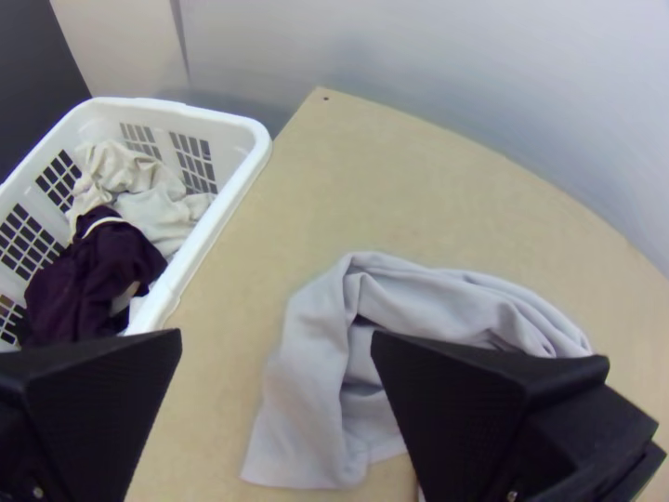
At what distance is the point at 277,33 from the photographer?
0.49 metres

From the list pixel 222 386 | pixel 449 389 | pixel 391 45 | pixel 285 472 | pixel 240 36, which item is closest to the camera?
pixel 449 389

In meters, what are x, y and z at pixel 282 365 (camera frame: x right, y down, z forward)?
(-0.028, 0.065, 0.172)

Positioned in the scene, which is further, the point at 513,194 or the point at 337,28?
the point at 337,28

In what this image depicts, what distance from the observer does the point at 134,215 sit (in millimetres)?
430

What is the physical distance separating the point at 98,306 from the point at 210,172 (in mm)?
247

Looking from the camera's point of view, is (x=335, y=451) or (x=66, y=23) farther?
(x=66, y=23)

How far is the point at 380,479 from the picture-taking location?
0.20 m

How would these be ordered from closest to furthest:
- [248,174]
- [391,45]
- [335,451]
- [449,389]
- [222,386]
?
[449,389] → [335,451] → [222,386] → [248,174] → [391,45]

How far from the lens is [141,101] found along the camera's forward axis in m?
0.38

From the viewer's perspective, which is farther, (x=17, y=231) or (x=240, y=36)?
(x=240, y=36)

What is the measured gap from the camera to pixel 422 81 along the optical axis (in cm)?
47.9

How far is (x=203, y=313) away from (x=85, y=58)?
3.433 feet

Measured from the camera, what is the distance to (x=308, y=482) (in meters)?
0.20

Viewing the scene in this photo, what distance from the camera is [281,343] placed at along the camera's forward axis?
0.17m

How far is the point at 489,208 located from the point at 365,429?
10.82 inches

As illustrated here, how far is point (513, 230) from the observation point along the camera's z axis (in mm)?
338

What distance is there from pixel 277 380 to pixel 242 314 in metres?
0.09

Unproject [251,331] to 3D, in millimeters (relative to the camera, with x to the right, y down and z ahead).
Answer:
(-67, 66, 250)

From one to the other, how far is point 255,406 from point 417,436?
0.588 ft

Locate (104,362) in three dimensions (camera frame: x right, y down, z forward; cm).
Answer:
(-4.8, 2.4, 5.3)

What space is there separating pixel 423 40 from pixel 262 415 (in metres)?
0.54

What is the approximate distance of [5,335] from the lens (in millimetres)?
326
